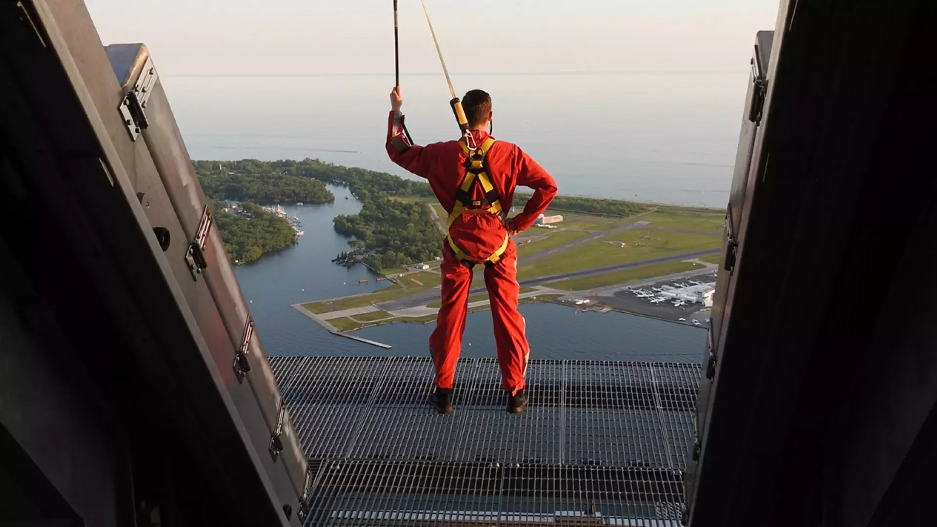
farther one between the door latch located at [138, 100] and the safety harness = The safety harness.
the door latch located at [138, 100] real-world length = 0.29 metres.
